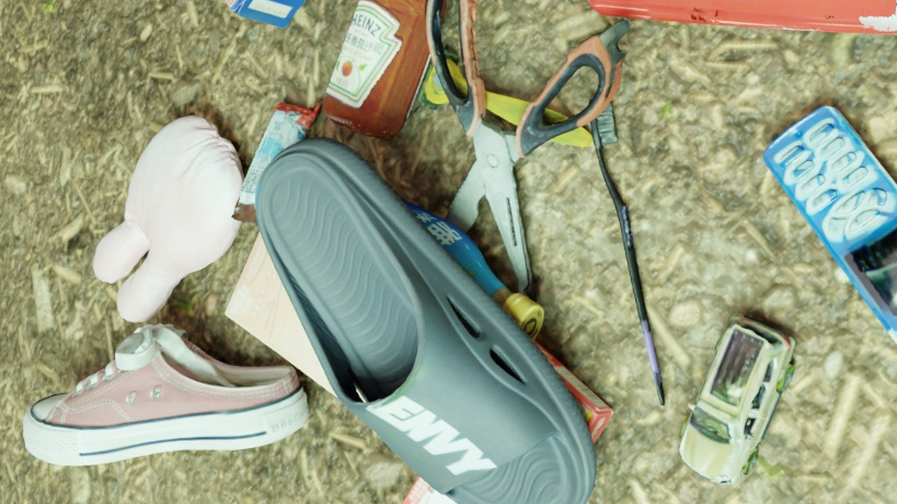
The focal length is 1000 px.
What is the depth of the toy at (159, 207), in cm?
78.4
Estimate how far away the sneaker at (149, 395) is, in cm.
72.7
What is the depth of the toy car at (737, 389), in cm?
54.2
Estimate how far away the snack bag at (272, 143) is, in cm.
74.1
